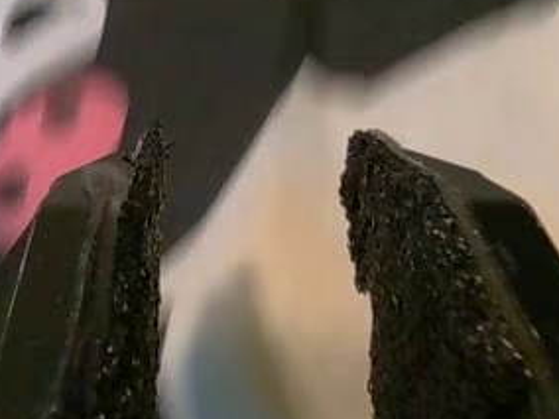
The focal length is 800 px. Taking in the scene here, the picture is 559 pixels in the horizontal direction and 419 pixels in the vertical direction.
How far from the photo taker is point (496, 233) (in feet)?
0.259

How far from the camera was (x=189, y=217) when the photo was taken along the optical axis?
0.458 ft

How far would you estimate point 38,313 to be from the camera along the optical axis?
0.068 meters

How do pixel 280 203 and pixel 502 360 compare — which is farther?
pixel 280 203

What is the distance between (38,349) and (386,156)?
5.3cm

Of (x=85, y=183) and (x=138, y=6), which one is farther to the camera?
(x=138, y=6)

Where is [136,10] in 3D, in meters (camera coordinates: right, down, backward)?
(-0.033, -0.046, -0.180)

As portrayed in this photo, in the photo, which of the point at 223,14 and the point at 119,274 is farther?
the point at 223,14

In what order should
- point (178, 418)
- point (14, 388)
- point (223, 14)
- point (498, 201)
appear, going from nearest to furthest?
point (14, 388) → point (498, 201) → point (178, 418) → point (223, 14)

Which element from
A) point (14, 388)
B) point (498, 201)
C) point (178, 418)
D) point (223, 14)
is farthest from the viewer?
point (223, 14)

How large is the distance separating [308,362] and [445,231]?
4.1cm

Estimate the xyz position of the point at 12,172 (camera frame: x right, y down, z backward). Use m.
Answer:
(-0.057, -0.008, -0.165)

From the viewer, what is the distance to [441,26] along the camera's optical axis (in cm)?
15.5

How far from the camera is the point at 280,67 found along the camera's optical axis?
0.517ft

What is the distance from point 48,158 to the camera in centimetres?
16.2

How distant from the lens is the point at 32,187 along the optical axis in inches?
6.30

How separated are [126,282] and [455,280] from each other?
1.21 inches

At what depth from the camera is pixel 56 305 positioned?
6.9 centimetres

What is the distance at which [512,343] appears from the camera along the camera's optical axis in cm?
6.9

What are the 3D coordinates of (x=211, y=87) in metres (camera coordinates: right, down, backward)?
(-0.014, -0.024, -0.158)

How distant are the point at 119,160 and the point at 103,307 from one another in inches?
1.25

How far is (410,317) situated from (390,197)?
0.051 feet

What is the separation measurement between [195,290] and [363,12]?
70mm
